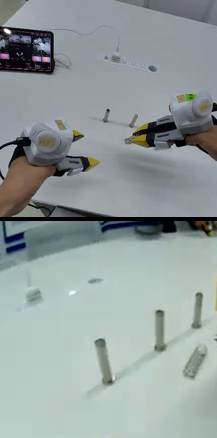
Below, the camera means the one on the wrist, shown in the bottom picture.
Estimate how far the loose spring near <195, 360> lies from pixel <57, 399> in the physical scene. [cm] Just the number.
17.4
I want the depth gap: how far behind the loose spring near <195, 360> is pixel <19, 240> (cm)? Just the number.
160.7
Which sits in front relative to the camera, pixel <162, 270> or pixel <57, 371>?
pixel <57, 371>
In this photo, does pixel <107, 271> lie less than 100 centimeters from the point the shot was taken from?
yes
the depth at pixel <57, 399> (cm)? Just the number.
24.3
